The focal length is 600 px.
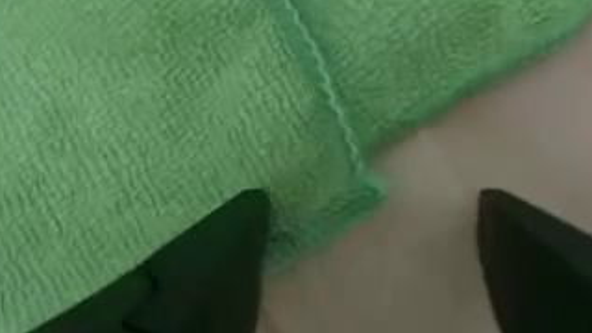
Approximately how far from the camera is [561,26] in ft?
0.34

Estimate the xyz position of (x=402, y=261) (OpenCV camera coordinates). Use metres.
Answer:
(0.020, 0.017, 0.111)

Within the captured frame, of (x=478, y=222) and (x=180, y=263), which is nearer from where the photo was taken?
(x=180, y=263)

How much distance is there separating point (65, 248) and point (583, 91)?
103 millimetres

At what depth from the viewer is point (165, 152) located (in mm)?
118

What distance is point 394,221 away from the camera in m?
0.11

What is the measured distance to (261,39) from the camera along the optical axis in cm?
11.3

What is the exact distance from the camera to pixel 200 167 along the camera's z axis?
4.62 inches

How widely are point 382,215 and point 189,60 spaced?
4.8 centimetres

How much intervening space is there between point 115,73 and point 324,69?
4.3cm

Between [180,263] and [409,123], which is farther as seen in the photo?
[409,123]

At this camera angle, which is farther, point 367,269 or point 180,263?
point 367,269

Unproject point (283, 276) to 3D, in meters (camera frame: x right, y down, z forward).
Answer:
(-0.002, 0.020, 0.115)

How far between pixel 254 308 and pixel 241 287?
12 mm

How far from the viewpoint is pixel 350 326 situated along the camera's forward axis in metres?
0.11

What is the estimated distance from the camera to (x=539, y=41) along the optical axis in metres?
0.11

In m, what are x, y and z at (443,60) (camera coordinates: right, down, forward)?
(0.027, -0.020, 0.108)

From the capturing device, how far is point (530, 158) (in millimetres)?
108

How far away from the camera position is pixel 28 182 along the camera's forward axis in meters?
0.12

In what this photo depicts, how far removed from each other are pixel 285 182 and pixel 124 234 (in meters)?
0.03

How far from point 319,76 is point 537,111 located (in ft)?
0.13
